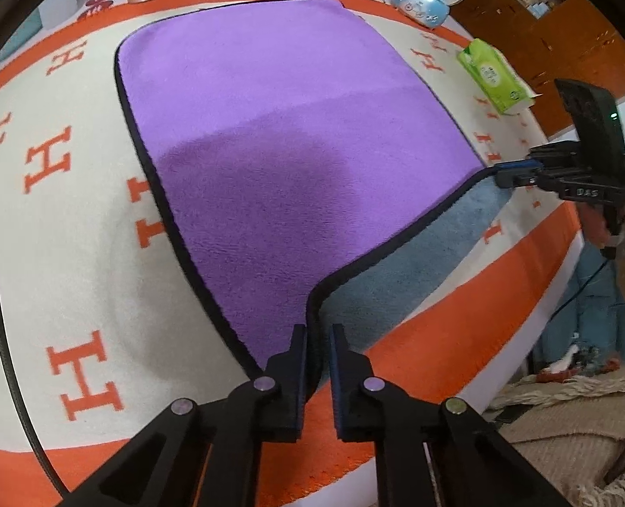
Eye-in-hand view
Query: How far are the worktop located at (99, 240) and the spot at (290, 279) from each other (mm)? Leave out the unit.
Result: 112
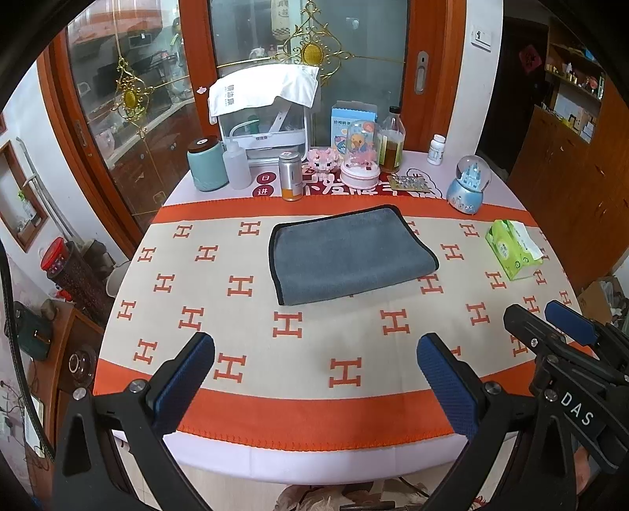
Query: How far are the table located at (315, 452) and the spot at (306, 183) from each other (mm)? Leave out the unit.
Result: 587
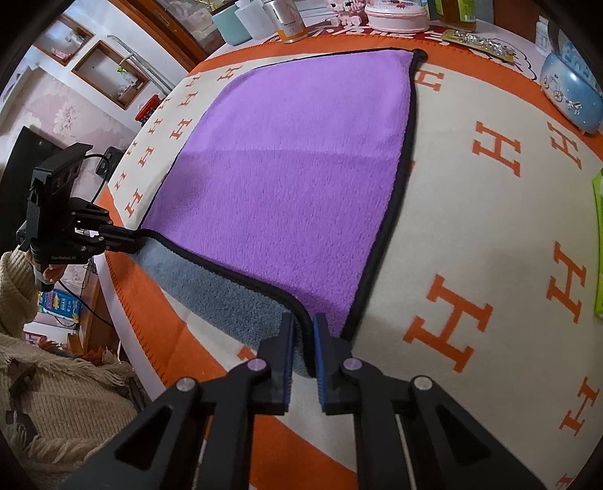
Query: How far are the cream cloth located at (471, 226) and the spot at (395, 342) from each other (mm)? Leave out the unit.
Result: 90
